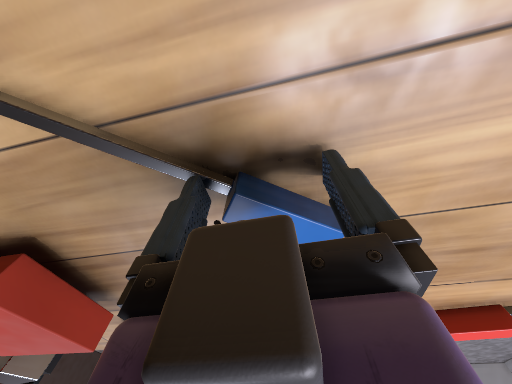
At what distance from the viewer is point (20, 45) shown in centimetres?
11.9

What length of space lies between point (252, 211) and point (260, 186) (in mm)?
23

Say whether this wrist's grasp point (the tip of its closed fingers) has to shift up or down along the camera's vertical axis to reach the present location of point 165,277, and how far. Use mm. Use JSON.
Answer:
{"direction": "down", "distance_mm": 43}

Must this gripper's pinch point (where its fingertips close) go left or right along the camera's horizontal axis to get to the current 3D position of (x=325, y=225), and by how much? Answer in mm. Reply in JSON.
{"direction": "right", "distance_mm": 51}

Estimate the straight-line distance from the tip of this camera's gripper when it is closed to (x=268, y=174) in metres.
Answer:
0.012

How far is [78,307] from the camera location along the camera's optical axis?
0.246m

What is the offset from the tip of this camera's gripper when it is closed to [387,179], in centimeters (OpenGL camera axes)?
(10.7, 0.0, -1.0)

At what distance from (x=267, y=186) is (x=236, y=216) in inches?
1.42

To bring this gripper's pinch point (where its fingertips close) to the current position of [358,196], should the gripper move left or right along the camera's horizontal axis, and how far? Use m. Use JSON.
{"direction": "right", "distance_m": 0.046}

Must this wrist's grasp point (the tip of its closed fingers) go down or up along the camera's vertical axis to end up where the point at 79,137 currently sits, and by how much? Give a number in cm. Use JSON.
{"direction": "up", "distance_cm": 2.8}

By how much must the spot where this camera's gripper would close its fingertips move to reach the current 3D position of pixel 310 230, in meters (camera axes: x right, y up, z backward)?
(0.040, -0.042, -0.003)

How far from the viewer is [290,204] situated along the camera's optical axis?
0.522 feet

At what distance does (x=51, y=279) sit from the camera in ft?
0.736

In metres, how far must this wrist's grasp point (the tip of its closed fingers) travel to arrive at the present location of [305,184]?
0.042

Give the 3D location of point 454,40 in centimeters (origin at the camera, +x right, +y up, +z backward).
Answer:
(11.2, 8.6, -11.2)

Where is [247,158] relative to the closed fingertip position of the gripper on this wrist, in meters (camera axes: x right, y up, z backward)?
(-0.011, 0.016, -0.002)

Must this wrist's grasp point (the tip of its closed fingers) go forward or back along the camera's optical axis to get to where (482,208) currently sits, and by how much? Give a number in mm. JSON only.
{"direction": "forward", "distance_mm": 26}

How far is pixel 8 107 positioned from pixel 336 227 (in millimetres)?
245

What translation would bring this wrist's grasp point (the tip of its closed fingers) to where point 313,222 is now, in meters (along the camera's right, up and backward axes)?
(0.041, -0.035, 0.002)

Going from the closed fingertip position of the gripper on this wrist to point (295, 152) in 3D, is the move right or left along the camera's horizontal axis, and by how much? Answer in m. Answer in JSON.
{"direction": "right", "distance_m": 0.026}
